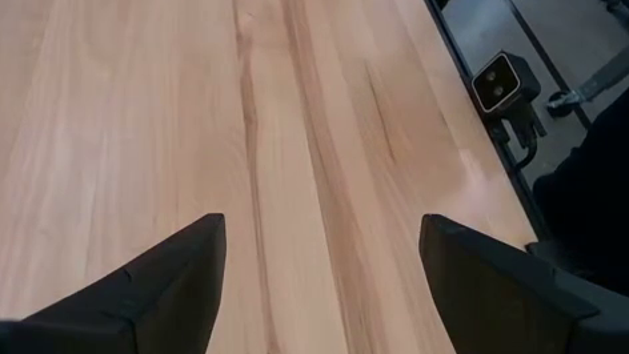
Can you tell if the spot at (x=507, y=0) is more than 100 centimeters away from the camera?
Yes.

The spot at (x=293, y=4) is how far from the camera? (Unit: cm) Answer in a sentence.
The camera is separated from the spot at (x=293, y=4) by 41.1 centimeters.

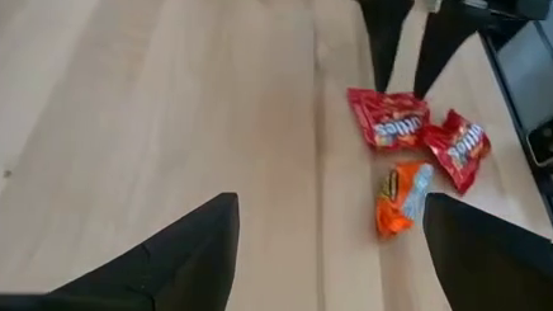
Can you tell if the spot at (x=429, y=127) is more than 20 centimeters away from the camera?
Yes.

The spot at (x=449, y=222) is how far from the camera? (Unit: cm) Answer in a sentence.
The camera is separated from the spot at (x=449, y=222) by 8.9 centimeters.

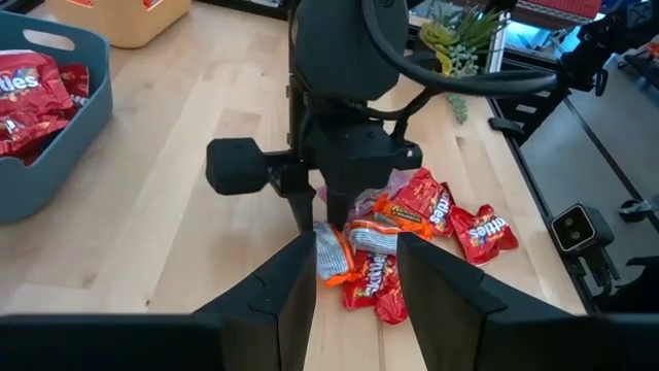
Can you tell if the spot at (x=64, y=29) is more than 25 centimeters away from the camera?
Yes.

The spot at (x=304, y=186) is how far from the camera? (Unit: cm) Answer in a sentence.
The camera is separated from the spot at (x=304, y=186) by 27.5 centimeters.

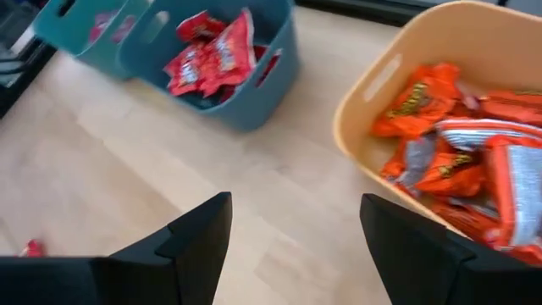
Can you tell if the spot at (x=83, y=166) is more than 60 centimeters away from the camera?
No.

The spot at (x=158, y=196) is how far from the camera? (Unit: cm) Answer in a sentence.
The camera is separated from the spot at (x=158, y=196) by 33.2 centimeters.

